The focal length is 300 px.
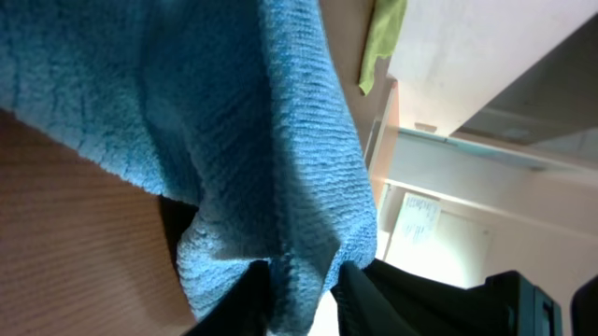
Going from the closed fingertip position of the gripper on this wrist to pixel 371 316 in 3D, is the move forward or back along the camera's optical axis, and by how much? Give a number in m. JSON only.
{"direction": "back", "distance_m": 0.034}

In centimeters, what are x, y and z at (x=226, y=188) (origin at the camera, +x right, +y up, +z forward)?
(-2.6, -0.7, 10.6)

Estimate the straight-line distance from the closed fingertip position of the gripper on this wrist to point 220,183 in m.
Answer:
0.04

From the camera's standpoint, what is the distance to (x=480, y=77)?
100.6 centimetres

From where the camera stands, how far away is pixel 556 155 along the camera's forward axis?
6.788ft

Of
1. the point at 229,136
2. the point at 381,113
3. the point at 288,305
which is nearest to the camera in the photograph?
the point at 288,305

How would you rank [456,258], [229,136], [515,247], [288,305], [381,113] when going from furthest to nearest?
1. [456,258]
2. [515,247]
3. [381,113]
4. [229,136]
5. [288,305]

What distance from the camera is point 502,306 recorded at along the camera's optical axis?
12.6cm

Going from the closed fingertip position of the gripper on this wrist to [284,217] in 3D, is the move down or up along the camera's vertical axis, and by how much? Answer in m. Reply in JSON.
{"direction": "up", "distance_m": 0.019}

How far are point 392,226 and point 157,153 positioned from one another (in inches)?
147.23

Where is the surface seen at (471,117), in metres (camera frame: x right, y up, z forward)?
(0.877, 0.265, 1.558)

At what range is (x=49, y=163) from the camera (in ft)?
0.34

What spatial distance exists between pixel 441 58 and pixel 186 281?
3.287ft

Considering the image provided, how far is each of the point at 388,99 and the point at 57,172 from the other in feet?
4.10

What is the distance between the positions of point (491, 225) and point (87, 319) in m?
3.75

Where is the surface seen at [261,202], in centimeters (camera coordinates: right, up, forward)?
(-1.3, -1.1, 10.2)

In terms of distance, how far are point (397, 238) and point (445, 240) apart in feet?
1.71

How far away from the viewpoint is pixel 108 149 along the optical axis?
11.6cm

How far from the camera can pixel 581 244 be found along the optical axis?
9.522 feet

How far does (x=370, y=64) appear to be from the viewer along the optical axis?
0.55m

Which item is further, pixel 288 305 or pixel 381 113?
pixel 381 113

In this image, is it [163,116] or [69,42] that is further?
[163,116]

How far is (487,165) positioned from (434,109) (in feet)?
6.66

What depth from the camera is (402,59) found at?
1028 millimetres

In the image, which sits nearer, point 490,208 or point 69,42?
point 69,42

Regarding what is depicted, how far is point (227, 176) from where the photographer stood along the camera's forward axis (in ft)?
0.34

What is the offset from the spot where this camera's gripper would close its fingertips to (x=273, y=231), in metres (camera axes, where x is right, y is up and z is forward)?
(-0.008, 0.014, 0.000)
